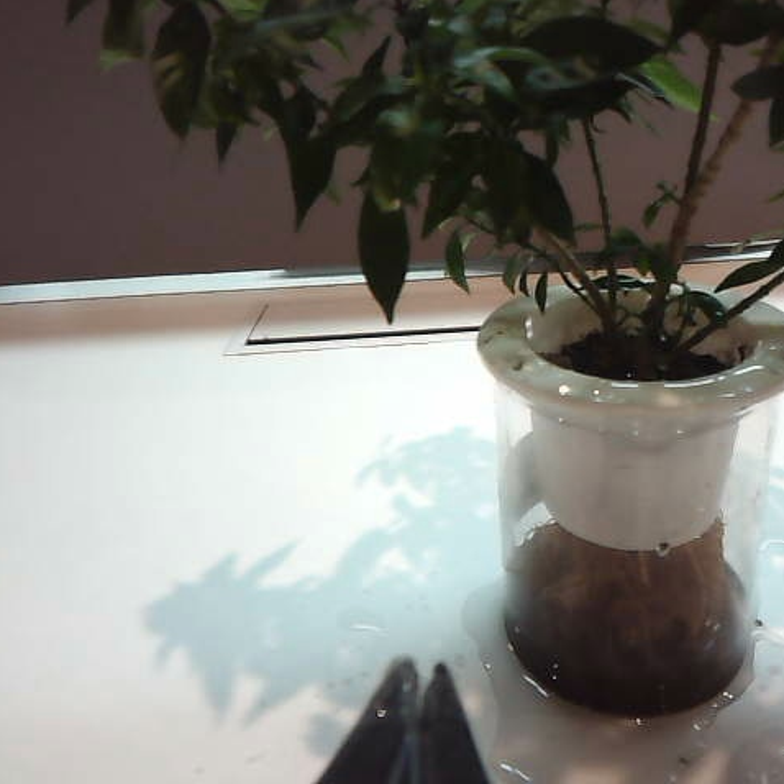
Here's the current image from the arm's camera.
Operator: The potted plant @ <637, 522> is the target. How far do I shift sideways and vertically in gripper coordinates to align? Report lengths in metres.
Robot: Right 0.056 m, down 0.081 m.
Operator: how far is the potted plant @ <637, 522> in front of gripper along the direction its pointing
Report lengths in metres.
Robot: 0.134 m.
